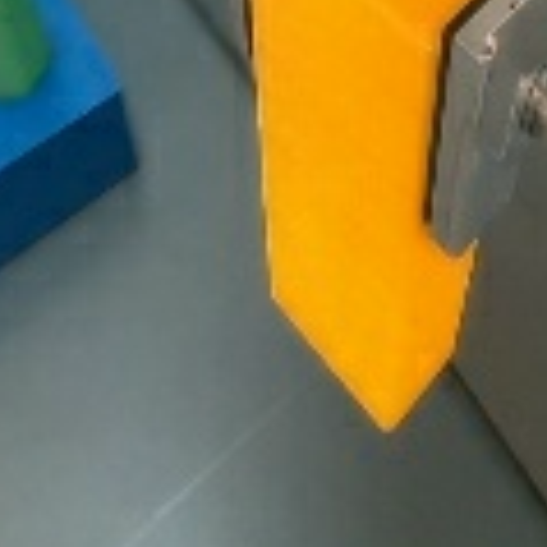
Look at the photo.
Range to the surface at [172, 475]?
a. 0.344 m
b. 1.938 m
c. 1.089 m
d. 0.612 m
a. 0.344 m
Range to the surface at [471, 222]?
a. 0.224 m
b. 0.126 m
b. 0.126 m
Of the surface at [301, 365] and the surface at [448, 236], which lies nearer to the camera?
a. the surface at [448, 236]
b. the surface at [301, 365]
a. the surface at [448, 236]
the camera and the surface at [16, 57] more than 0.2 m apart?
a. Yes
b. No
a. Yes
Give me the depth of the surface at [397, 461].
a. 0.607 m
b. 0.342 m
b. 0.342 m
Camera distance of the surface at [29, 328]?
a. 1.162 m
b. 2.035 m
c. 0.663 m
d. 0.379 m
d. 0.379 m
